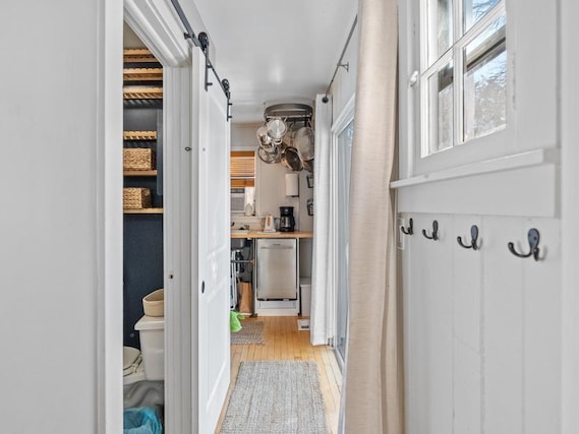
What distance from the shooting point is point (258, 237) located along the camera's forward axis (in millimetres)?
4619

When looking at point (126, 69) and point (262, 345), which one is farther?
point (262, 345)

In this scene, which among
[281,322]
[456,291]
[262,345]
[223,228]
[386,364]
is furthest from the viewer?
[281,322]

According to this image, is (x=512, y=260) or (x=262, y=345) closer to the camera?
(x=512, y=260)

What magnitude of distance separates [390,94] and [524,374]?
1017 mm

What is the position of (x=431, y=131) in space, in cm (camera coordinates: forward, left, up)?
(124, -46, 27)

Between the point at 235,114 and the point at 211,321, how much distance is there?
3350 mm

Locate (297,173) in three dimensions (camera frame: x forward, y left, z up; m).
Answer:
(5.26, -0.11, 0.60)

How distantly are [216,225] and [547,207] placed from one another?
1.90 meters

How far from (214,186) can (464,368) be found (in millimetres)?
1692

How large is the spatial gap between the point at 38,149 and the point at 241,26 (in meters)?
2.03

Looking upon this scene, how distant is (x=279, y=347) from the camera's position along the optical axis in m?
3.67

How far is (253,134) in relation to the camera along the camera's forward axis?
213 inches

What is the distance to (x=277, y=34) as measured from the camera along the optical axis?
260 centimetres

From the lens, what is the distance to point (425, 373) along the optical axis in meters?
1.21

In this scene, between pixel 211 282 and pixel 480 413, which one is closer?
pixel 480 413

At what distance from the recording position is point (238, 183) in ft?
17.9

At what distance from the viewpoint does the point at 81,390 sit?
882 mm

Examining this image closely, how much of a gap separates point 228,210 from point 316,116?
4.97 ft

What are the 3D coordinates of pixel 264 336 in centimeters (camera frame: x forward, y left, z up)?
(395, 27, -124)

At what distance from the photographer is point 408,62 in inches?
52.9

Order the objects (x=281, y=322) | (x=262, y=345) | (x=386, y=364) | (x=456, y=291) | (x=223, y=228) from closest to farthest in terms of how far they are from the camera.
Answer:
(x=456, y=291) → (x=386, y=364) → (x=223, y=228) → (x=262, y=345) → (x=281, y=322)

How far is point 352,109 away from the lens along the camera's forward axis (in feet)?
8.69
